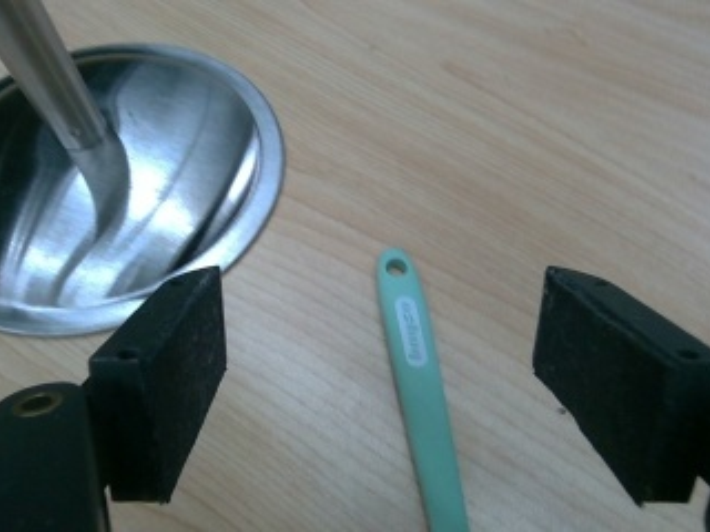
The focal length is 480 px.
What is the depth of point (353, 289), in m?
0.174
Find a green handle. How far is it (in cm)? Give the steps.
Location: (411, 349)
Opposite edges: (399, 394), (443, 386)
Size in pixels = sqrt((443 - 399)^2 + (394 - 386)^2) = 45 px
Real size ≈ 1.4 cm
Distance = focal length * real size / size in pixels = 480 * 1.4 / 45 = 14.9 cm
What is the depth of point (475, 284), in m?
0.176
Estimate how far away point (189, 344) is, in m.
0.082
